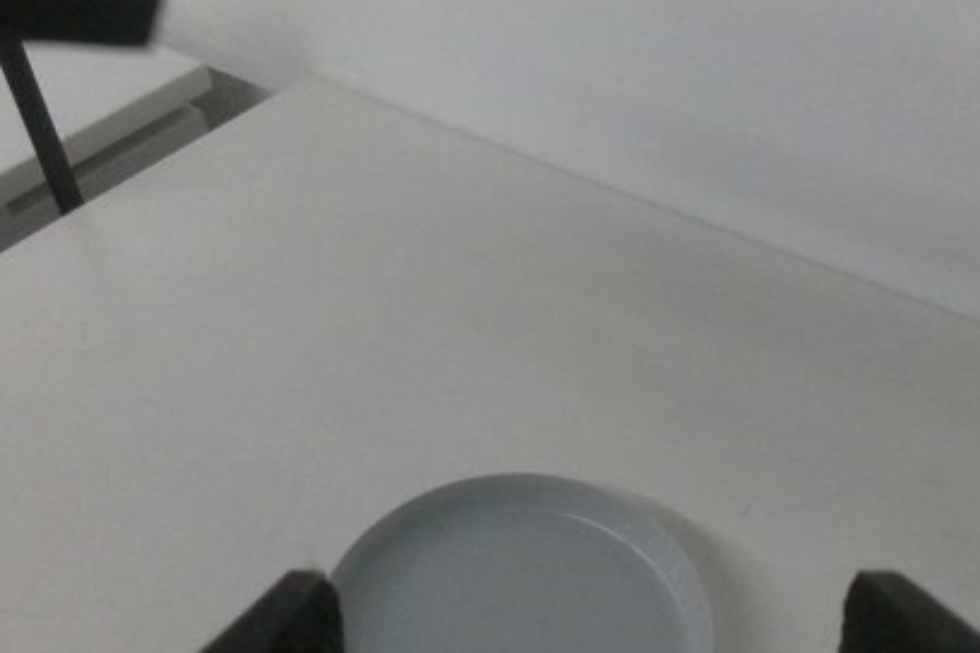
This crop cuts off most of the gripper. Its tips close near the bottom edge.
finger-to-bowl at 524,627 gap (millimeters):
419
